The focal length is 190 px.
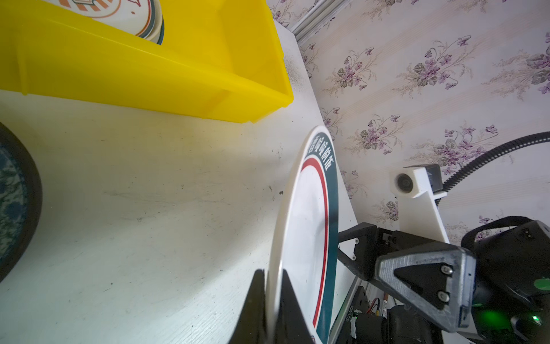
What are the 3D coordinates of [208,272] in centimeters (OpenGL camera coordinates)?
(-7.1, -11.0, -21.9)

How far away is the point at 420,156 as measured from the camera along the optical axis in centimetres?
56.6

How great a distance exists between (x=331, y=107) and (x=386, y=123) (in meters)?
0.188

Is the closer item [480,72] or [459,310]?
[459,310]

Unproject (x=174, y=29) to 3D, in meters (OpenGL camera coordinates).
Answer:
(-0.139, 0.187, -0.276)

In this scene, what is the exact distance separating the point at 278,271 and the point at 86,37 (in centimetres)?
16.9

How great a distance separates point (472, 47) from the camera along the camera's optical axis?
1.552ft

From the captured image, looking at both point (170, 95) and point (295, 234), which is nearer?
point (295, 234)

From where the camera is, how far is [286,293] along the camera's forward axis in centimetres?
7.4

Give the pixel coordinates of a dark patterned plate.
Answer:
(11, 202)

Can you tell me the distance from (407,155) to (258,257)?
0.552 metres

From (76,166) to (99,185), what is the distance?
0.071 ft

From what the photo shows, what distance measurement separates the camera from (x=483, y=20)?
1.496 feet

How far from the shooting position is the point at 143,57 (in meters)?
0.141

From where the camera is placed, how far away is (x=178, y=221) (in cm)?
20.9

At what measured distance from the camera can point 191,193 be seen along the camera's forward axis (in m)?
0.229

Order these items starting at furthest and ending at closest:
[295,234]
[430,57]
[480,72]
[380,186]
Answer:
1. [380,186]
2. [430,57]
3. [480,72]
4. [295,234]

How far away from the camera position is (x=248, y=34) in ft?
1.058
